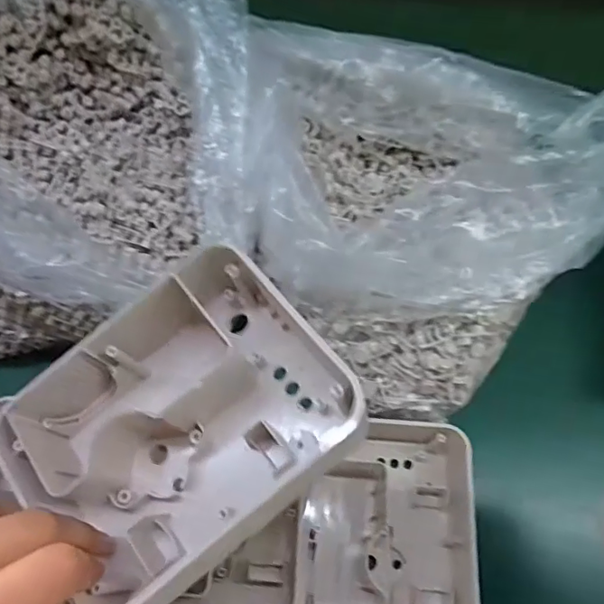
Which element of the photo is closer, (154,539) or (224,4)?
(154,539)

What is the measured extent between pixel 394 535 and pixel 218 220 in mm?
222

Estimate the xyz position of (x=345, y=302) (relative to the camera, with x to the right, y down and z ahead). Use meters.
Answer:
(0.026, 0.001, 0.327)

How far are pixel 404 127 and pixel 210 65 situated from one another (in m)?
0.153

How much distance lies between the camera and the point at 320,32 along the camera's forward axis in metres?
0.368

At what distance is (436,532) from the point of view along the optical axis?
0.324 metres

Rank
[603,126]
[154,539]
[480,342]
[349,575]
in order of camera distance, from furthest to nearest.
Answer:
[603,126] → [480,342] → [349,575] → [154,539]

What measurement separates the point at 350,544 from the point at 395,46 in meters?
0.322

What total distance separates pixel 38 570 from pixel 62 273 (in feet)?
0.555

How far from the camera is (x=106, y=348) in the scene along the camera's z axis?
21.6cm

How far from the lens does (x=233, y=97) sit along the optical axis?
0.327m

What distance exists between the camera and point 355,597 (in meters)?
0.305

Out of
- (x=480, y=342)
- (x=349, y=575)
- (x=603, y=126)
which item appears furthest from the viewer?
(x=603, y=126)

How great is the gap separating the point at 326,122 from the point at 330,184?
0.165 feet

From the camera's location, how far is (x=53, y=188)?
356 millimetres

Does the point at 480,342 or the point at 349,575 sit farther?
the point at 480,342

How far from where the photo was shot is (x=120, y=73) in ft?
1.271

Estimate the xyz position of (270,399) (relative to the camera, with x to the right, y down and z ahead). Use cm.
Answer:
(-1.4, 4.3, 22.7)

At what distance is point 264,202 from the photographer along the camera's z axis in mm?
331

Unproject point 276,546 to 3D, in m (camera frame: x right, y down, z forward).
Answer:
(-0.016, 0.157, 0.324)

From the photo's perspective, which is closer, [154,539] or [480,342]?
[154,539]

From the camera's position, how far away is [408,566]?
0.315 meters

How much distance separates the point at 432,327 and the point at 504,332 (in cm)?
5.5
